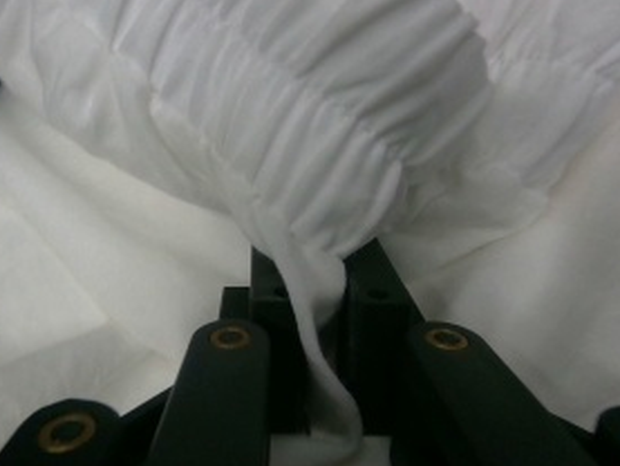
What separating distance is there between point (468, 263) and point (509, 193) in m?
0.019

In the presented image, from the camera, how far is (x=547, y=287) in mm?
117

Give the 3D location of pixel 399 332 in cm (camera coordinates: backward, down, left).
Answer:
(-7.8, 1.6, -1.4)

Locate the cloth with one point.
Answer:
(314,310)

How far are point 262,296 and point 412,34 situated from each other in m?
0.050

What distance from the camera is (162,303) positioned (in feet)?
0.385

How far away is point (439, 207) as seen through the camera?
11.9 centimetres

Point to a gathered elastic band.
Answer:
(292, 117)

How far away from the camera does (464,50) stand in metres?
0.088

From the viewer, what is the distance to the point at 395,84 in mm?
84

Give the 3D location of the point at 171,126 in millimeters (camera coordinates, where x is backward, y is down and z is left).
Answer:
(-94, -21, 27)

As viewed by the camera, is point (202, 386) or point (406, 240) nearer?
point (202, 386)

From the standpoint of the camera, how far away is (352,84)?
8.4cm

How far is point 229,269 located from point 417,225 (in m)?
0.047

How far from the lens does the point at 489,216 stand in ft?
0.405

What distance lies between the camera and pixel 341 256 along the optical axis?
9.1 cm

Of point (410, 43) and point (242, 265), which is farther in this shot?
point (242, 265)

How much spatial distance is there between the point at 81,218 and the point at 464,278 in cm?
10.4

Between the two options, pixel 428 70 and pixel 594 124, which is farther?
pixel 594 124
